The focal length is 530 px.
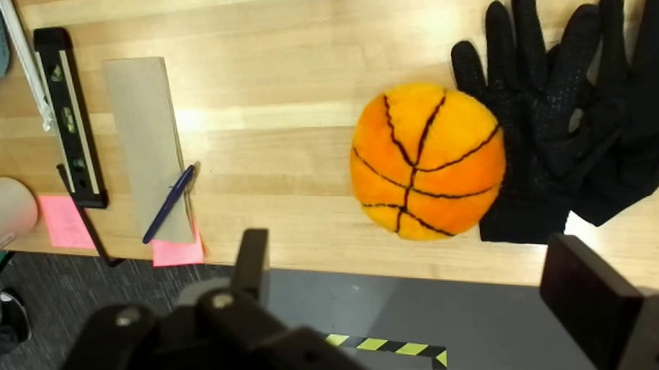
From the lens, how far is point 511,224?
0.51m

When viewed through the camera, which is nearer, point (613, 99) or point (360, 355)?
point (613, 99)

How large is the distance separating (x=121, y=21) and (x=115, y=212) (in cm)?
23.8

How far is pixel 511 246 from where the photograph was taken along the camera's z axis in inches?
21.00

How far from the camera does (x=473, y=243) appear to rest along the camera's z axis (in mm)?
545

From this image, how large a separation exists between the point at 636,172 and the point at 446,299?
1.28 meters

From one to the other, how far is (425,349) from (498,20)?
1481 mm

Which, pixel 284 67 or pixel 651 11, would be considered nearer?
pixel 651 11

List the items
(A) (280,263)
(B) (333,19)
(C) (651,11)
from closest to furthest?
(C) (651,11) < (B) (333,19) < (A) (280,263)

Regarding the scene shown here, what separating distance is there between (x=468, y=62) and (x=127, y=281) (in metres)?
1.81

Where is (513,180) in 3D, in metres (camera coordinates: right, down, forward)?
(0.168, -0.004, 0.490)

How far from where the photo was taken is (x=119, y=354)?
93mm

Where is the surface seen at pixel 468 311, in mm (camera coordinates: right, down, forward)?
(433, 396, 1657)

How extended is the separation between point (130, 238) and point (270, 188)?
0.22 metres

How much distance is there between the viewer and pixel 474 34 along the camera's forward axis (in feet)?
1.56

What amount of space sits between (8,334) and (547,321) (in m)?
2.12

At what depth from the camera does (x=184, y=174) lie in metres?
0.61

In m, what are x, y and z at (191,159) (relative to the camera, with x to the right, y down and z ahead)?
(-0.160, -0.030, 0.608)

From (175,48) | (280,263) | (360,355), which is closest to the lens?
(175,48)

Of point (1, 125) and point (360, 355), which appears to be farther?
point (360, 355)

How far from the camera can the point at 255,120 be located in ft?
1.86

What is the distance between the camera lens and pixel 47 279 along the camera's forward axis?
213.7cm

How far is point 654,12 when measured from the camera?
41.0cm
